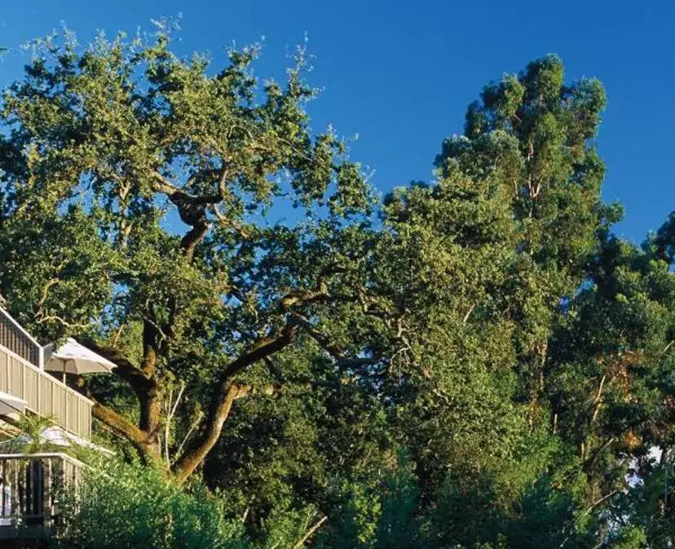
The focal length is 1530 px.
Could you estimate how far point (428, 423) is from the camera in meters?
34.1

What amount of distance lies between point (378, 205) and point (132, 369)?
6.67 m

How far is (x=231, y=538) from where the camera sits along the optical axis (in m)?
21.4

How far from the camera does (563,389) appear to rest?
5459cm

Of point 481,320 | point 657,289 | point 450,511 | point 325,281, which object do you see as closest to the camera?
point 450,511

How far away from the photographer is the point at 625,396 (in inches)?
2199

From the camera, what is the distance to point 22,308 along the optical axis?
106 ft

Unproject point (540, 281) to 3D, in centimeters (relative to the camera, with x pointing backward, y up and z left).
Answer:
(-4171, -19, -538)

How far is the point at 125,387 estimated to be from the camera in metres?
43.4

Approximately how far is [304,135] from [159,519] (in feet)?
48.4

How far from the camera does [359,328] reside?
33.7 metres

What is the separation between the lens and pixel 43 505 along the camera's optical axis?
77.8ft

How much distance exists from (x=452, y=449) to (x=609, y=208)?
31936 millimetres

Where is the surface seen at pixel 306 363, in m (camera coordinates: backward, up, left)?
(-36.18, -2.10, 0.74)

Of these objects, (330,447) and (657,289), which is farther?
(657,289)

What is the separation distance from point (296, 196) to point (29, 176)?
5.94m

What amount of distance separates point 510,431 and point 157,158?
1016 cm

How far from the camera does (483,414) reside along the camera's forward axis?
111 ft

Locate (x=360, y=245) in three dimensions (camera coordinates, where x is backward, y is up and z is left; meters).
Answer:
(-33.67, 0.63, -0.49)

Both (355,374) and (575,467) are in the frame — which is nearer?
(355,374)

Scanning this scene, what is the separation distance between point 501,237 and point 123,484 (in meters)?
16.6

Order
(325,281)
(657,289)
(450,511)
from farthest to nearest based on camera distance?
(657,289) > (325,281) > (450,511)

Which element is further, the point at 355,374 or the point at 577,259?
the point at 577,259
